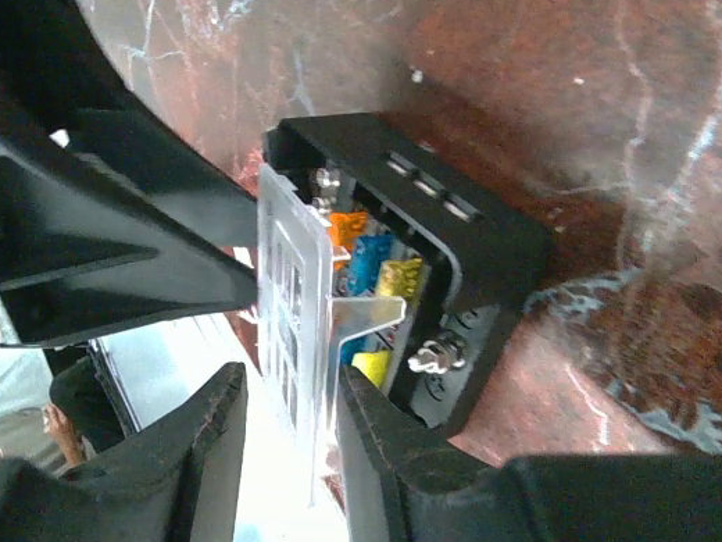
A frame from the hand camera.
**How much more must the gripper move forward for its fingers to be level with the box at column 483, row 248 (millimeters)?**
10

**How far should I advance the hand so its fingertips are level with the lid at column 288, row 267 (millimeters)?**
28

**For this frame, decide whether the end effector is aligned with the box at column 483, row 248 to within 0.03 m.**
no

